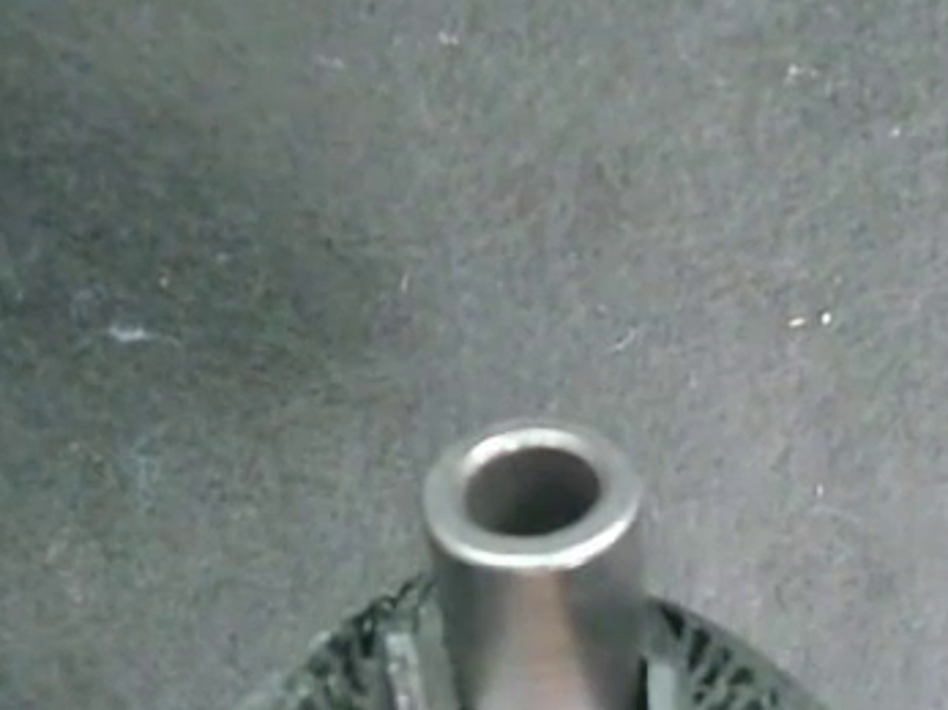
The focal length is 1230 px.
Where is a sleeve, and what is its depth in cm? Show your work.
Location: (534, 602)
Endpoints: (443, 624), (645, 614)
Size in pixels = √((645 - 443)² + (624 - 614)²) = 202 px
True size ≈ 1.8 cm
Distance from the camera = focal length · true size / size in pixels = 1230 · 1.8 / 202 = 11.0 cm
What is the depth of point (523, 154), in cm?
16.6
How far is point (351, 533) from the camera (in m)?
0.174
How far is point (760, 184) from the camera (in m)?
0.171
